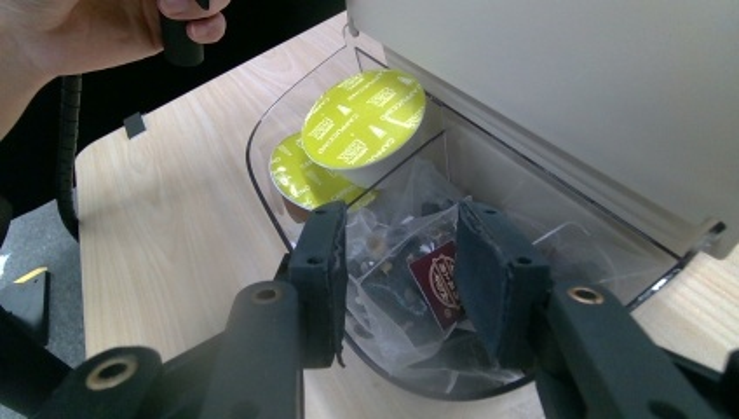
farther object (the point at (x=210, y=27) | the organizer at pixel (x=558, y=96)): the point at (x=210, y=27)
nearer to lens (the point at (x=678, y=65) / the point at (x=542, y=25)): the point at (x=678, y=65)
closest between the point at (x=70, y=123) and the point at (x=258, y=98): the point at (x=70, y=123)
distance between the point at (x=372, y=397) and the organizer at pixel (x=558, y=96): 16.5cm
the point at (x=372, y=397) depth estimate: 19.4cm
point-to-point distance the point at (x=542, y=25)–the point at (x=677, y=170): 4.5cm
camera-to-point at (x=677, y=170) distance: 7.9cm
